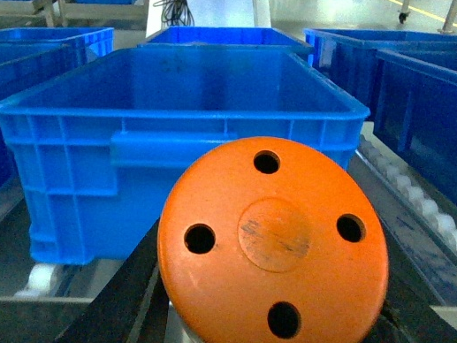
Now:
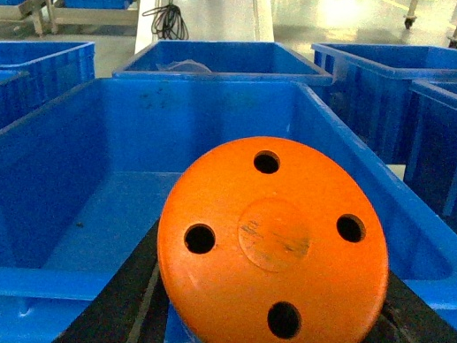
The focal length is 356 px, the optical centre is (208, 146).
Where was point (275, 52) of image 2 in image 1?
[271, 35]
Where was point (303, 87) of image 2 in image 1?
[291, 55]
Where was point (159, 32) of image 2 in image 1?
[168, 20]
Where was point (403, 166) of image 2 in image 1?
[372, 123]
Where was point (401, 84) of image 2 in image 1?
[369, 53]
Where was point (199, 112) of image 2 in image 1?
[207, 75]
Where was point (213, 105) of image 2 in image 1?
[218, 69]
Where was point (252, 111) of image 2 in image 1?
[249, 74]
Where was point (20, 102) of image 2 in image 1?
[64, 67]
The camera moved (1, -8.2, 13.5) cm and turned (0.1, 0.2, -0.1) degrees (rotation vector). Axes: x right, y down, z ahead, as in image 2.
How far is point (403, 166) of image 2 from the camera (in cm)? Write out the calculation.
In image 1: (372, 123)
Lens distortion: small
Without the rotation = (372, 123) rotated by (-0.1, -0.2, 0.1) degrees = (371, 124)
Shift in y = 124 − 166 = -42 px
Pixels from centre = 124 − 146 = -22 px
Depth = (focal length × move down − pixels from centre × move ahead) / shift = (356 × (-8.2) − (-22) × 13.5) / (-42) = (-2919.2 − (-297)) / (-42) = -2622.2 / (-42) = 62.4 cm
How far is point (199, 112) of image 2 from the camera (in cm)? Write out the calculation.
In image 1: (207, 75)
Lens distortion: small
Without the rotation = (207, 75) rotated by (-0.1, -0.2, 0.1) degrees = (206, 76)
Shift in y = 76 − 112 = -36 px
Pixels from centre = 76 − 146 = -70 px
Depth = (focal length × move down − pixels from centre × move ahead) / shift = (356 × (-8.2) − (-70) × 13.5) / (-36) = (-2919.2 − (-945)) / (-36) = -1974.2 / (-36) = 54.8 cm
